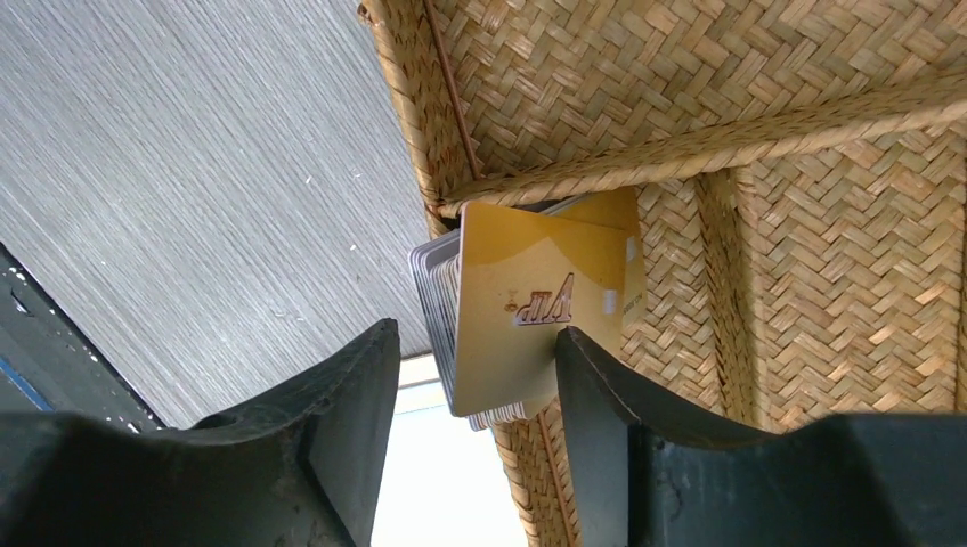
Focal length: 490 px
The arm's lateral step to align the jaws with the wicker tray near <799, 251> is twelve centimetres to the right.
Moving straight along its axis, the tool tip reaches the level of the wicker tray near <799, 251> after four centimetres.
